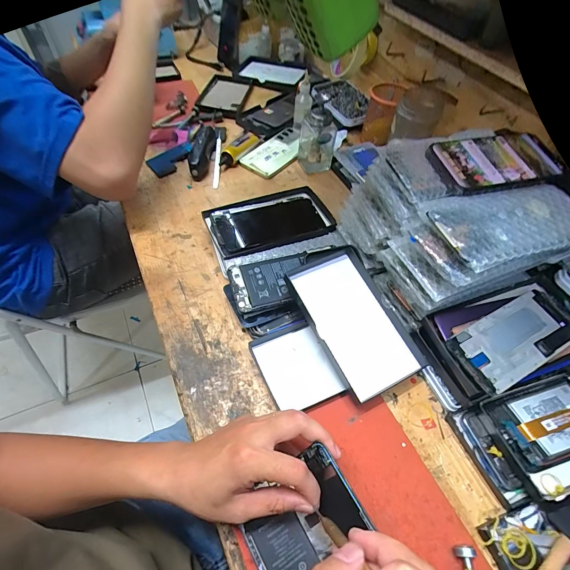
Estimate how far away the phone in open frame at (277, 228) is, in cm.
49.8
